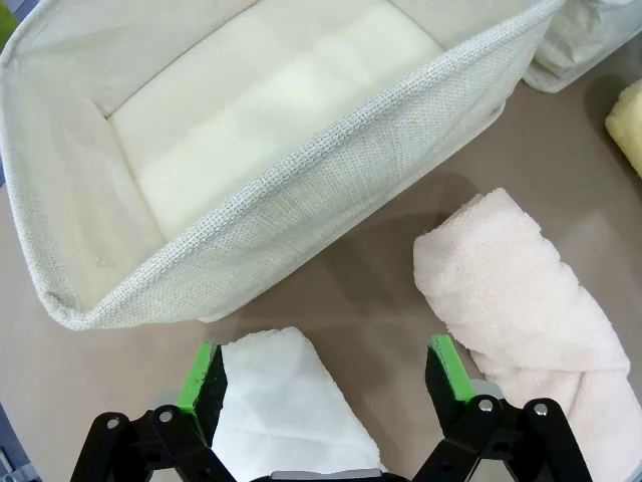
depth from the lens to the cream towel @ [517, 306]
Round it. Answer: about 16 cm
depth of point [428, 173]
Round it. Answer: about 24 cm
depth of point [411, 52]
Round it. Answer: about 25 cm
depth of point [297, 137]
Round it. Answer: about 25 cm
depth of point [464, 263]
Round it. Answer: about 17 cm
